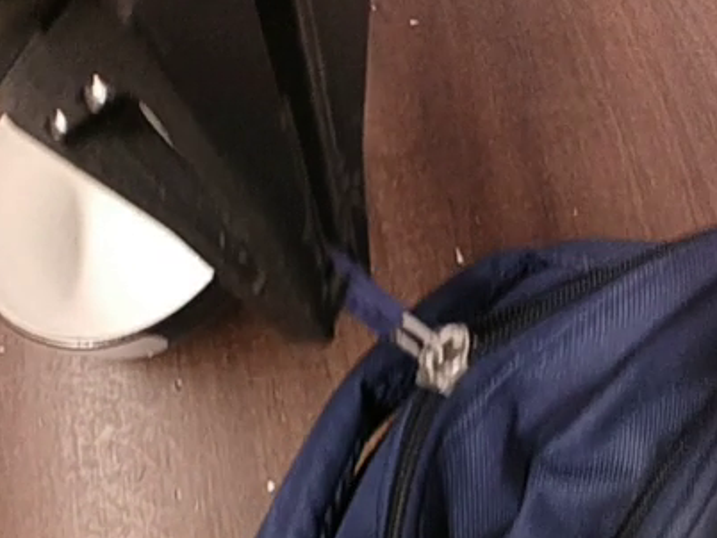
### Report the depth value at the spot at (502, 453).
Estimated at 11.8 centimetres.

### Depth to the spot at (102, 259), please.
I'd say 23.2 centimetres.

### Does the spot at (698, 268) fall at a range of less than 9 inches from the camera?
yep

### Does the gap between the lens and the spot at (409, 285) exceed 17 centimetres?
yep

